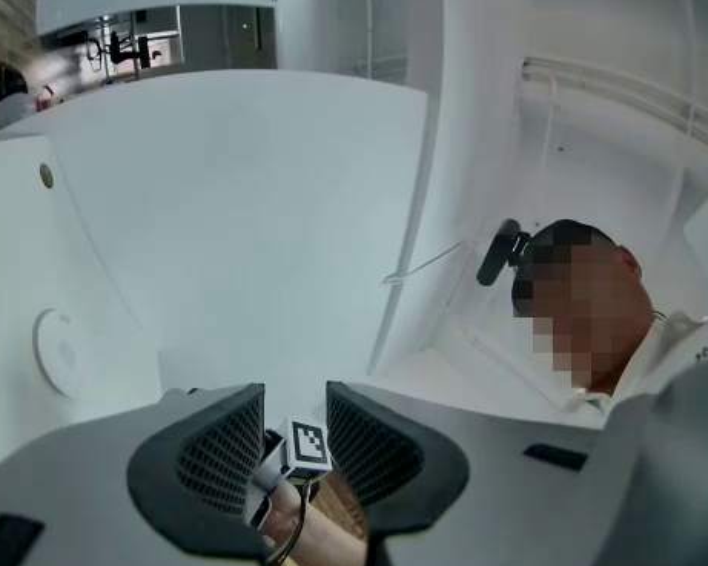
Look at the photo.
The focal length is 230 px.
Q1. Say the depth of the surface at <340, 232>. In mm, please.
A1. Approximately 1025 mm

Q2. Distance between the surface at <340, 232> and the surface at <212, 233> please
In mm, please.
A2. Approximately 550 mm

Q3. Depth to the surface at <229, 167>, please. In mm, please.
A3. Approximately 575 mm

